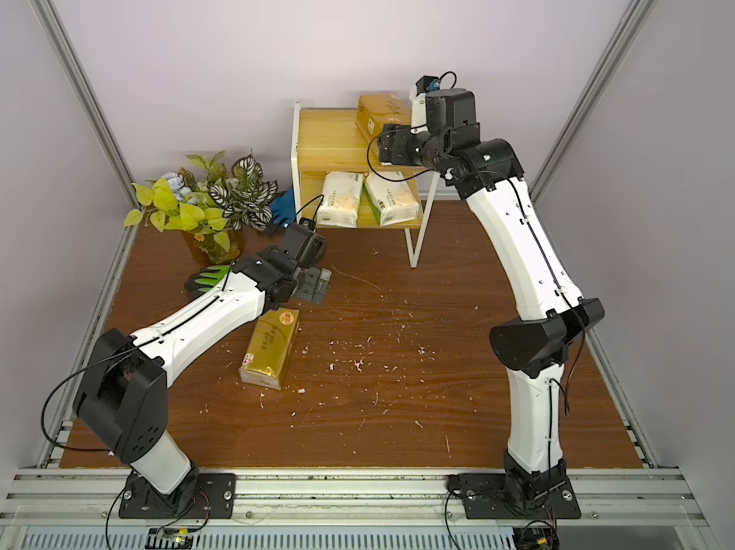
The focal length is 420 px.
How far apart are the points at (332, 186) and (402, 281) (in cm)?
30.9
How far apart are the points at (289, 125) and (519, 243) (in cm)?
52.5
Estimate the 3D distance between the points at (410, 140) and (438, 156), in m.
0.103
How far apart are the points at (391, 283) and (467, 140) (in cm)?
52.3
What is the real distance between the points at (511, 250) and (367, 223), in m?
0.445
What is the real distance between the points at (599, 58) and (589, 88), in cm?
6.7
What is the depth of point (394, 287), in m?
1.044
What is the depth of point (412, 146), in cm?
69.0
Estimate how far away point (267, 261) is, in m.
0.677
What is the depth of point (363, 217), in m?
0.968
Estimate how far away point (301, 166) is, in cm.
83.3
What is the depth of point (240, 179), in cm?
92.3
